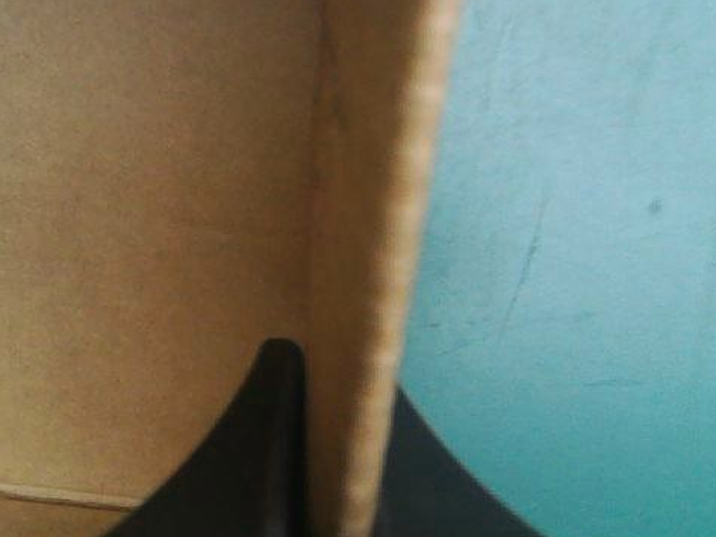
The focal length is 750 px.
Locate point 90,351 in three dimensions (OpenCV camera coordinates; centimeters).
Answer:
(-7.9, 2.4, 21.9)

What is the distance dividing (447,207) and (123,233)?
0.310ft

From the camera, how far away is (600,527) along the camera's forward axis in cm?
24.0

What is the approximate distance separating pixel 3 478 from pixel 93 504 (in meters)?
0.027

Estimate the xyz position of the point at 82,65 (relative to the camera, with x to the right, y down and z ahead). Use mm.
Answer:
(-78, -57, 205)

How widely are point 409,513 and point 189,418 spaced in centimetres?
15.9

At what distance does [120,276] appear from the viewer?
0.215 metres

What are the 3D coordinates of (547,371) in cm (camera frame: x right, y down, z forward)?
(5.6, 3.0, 23.0)

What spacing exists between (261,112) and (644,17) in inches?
4.44

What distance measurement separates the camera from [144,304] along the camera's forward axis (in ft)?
0.713

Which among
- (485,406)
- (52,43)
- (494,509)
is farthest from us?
(485,406)

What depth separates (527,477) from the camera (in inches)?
9.29

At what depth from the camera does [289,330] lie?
0.221m

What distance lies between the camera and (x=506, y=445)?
23.4 cm

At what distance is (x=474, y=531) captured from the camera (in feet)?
0.241

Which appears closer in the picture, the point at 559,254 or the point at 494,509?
the point at 494,509

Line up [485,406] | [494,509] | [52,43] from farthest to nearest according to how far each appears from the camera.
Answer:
[485,406], [52,43], [494,509]

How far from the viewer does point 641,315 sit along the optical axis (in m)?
0.229

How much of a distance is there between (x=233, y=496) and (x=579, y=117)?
0.173 m

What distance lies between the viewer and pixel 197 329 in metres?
0.220

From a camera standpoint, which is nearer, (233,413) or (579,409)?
(233,413)

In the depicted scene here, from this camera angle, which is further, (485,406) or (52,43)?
(485,406)

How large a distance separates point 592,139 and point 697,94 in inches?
1.26
